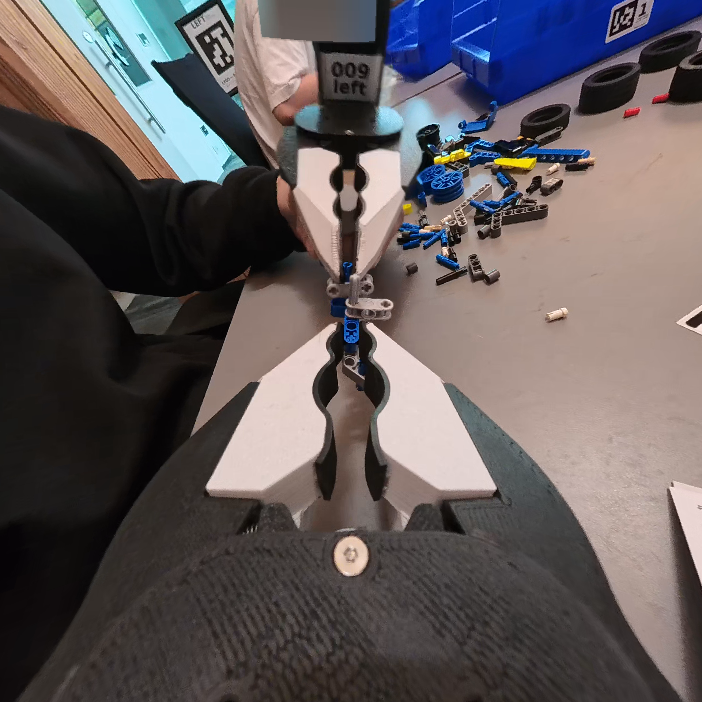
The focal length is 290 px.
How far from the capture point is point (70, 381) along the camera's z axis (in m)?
0.216

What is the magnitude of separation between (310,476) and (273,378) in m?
0.036

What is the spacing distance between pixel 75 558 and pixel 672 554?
30.7 centimetres

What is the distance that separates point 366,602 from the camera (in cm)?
4.5

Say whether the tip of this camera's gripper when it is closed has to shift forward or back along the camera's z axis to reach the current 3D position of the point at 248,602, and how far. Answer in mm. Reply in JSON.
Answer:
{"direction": "back", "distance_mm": 108}

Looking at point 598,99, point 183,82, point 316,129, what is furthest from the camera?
point 183,82

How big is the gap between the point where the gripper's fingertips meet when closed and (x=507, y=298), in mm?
118

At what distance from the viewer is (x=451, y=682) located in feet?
0.124

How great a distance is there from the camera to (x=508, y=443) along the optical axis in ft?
0.244

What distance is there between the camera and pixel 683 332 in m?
0.147

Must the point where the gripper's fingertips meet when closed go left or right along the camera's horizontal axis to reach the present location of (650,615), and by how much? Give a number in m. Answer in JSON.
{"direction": "right", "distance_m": 0.102}

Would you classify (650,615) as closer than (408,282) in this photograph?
Yes

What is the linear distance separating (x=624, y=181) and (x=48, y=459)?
1.478ft

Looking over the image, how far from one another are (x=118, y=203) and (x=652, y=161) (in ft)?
1.555

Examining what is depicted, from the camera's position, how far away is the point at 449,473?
0.067m

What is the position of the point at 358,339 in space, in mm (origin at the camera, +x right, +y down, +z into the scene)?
(4, -6, 139)

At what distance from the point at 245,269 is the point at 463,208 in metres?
0.246

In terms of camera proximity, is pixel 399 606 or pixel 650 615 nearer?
pixel 399 606

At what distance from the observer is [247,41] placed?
0.885 meters

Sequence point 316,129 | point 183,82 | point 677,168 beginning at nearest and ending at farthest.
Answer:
point 316,129, point 677,168, point 183,82

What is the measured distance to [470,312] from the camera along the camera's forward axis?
206 millimetres

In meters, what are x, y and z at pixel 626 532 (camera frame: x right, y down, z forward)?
(0.106, 0.070, 0.114)

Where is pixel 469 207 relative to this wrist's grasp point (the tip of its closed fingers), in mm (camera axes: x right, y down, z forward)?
(109, -118, 119)

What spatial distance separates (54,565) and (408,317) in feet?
0.918

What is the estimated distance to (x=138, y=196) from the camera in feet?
1.027

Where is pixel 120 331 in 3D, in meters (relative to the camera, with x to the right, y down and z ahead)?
(-0.210, -0.018, 0.269)

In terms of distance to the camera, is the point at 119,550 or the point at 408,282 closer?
the point at 119,550
